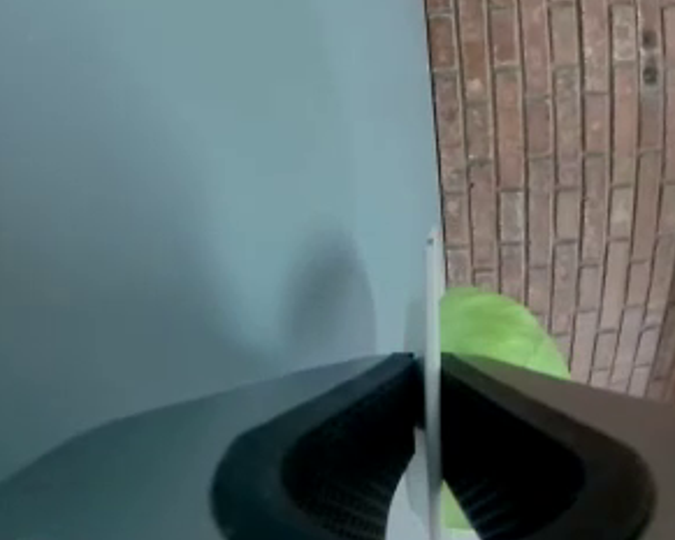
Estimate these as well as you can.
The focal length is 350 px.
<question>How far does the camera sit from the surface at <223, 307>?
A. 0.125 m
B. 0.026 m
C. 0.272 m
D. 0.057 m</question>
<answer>A</answer>
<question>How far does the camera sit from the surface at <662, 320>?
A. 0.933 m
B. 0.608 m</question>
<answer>B</answer>
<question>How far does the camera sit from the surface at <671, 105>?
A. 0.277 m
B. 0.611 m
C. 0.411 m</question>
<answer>C</answer>
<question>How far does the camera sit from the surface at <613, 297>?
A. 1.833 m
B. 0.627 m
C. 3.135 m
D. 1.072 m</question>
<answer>B</answer>
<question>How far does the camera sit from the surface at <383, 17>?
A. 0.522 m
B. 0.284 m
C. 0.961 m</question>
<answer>B</answer>
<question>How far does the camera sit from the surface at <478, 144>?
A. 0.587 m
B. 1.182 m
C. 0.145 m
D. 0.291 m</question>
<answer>A</answer>
